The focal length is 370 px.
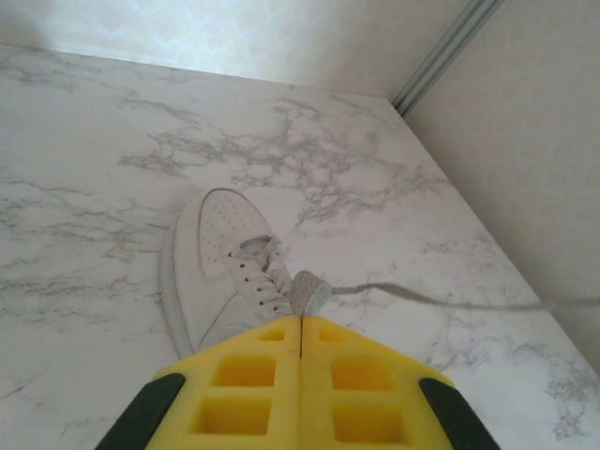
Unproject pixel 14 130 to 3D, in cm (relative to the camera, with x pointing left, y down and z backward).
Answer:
(25.9, -8.5, -33.1)

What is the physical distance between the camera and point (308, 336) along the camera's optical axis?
0.080 metres

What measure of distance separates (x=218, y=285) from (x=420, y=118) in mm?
649

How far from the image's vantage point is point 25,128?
33.7cm

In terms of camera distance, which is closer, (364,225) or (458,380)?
(458,380)

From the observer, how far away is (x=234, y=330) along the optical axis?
0.248 meters

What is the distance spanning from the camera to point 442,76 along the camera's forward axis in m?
0.727

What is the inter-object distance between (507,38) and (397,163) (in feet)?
0.953

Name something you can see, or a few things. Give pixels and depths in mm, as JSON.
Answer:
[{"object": "shoe", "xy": [221, 252], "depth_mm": 289}]

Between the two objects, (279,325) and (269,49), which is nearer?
(279,325)

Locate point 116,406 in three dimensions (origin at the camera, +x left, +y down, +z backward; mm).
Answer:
(123, 124, -246)

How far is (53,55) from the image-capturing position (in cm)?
40.6

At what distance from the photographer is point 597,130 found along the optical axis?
54.7 centimetres

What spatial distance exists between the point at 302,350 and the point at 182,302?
0.749 feet

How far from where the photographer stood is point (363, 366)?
0.072 m

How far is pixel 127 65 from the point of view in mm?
453

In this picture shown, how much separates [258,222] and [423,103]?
1.942ft

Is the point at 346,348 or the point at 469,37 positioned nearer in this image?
the point at 346,348
